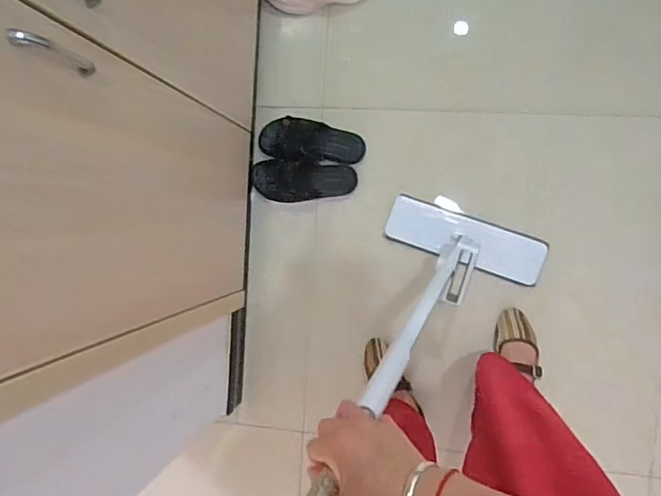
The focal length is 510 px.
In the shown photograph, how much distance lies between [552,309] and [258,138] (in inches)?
30.66

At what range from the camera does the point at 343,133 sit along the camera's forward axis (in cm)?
116.5

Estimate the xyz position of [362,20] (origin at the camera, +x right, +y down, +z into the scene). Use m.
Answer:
(0.074, -0.527, 1.170)

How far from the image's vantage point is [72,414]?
0.64 metres

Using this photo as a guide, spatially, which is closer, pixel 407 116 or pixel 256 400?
pixel 407 116

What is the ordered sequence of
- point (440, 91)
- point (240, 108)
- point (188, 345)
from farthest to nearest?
1. point (440, 91)
2. point (240, 108)
3. point (188, 345)

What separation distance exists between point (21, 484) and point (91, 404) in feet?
0.38

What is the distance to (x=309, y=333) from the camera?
1.22 metres

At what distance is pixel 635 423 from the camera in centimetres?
110.2

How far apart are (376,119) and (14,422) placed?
89.1 centimetres

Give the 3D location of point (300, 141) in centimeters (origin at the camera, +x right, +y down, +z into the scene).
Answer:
(-6.9, -24.3, 115.2)

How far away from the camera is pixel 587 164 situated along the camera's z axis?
1077 mm

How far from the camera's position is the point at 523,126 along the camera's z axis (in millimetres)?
1077

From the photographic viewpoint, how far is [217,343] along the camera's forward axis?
3.597 feet

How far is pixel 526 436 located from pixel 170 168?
2.106 feet

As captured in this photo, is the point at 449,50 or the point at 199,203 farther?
the point at 449,50

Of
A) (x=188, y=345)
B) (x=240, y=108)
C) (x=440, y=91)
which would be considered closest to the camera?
(x=188, y=345)

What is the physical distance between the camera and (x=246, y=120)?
3.597ft

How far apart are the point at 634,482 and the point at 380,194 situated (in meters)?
0.84

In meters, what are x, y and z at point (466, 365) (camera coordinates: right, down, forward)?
(0.311, 0.268, 1.150)

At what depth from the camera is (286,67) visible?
4.001ft

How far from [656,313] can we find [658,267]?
102 millimetres
